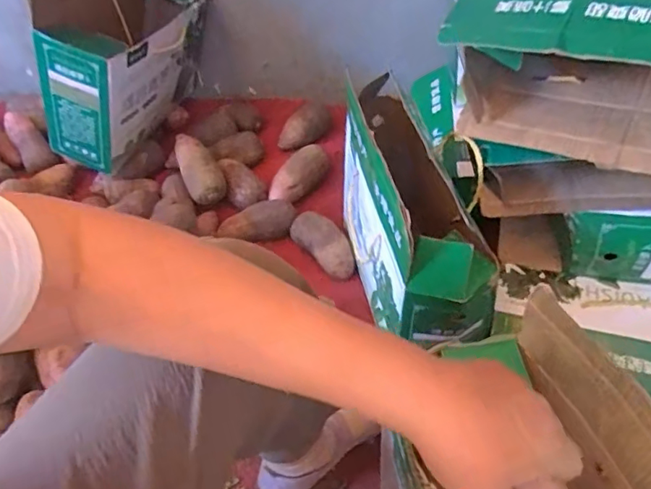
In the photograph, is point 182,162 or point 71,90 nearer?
point 71,90

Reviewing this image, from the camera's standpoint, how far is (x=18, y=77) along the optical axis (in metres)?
1.21

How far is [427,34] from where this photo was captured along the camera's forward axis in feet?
3.77

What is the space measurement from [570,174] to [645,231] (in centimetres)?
11.5

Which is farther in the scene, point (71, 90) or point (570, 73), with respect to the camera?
point (71, 90)

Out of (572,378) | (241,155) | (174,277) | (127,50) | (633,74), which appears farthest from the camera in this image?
(241,155)

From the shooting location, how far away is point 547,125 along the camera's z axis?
61.4cm

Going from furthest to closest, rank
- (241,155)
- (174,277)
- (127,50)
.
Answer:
1. (241,155)
2. (127,50)
3. (174,277)

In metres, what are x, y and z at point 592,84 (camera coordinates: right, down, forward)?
(0.314, -0.188, 0.627)

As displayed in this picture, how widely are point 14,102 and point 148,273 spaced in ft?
4.03

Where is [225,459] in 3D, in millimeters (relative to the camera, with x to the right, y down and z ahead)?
(-82, 175, 434)

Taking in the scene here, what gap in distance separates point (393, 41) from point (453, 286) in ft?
2.51

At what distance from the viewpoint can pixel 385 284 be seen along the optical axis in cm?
75.4

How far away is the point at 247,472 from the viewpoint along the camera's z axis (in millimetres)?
745

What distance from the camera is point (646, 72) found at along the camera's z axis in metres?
0.60

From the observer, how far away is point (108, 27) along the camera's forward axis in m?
0.97

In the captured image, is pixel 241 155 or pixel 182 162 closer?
pixel 182 162

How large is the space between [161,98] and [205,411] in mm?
786

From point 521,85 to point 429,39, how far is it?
1.853 ft

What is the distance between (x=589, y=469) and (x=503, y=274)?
38.0cm

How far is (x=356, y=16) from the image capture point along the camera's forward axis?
1172 millimetres

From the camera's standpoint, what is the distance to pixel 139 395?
0.36 m

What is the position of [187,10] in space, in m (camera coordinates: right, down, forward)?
(-0.255, -0.433, 0.988)
